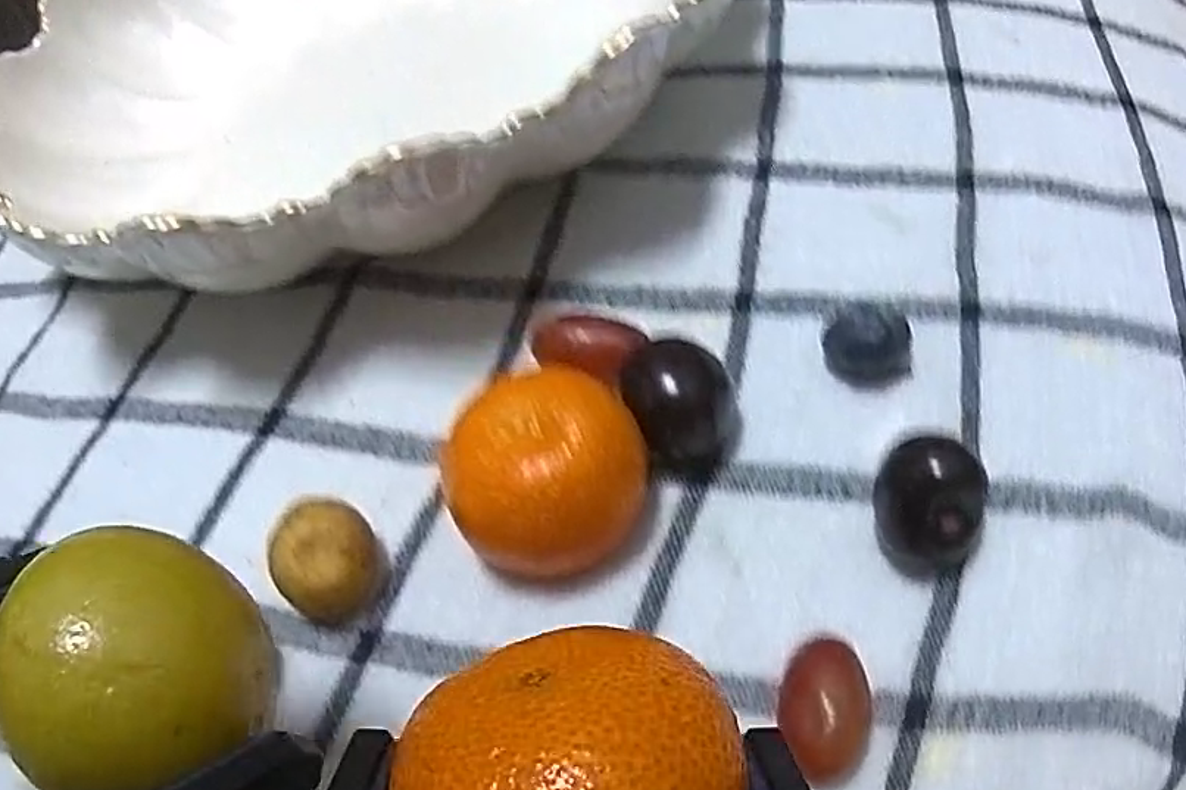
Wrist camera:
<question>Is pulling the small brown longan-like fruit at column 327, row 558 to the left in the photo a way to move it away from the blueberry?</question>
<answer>yes</answer>
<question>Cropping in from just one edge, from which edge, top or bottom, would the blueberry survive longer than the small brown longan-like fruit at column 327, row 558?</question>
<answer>bottom</answer>
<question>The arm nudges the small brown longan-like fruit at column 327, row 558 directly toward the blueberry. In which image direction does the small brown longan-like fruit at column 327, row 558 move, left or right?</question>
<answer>right</answer>
